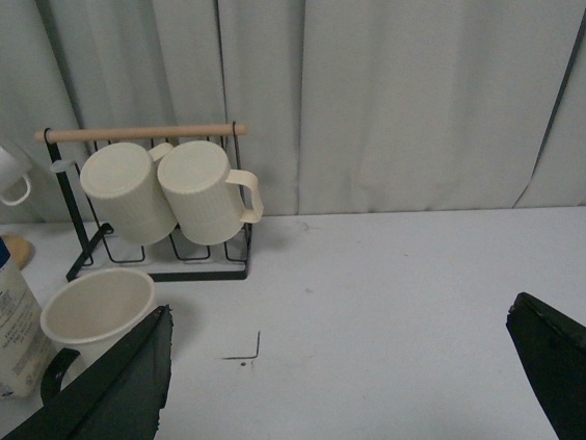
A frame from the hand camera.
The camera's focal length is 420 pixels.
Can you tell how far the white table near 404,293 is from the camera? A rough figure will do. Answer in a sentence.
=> The camera sees the white table near 404,293 at a depth of 19 inches.
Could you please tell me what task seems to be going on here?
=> Possibly arranging mugs on a rack
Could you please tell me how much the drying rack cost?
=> Sorry, the photo can't show its price
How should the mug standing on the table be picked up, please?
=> Gently, by its handle or rim
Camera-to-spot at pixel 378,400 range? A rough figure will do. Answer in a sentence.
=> The spot at pixel 378,400 sits 15 inches from the camera.
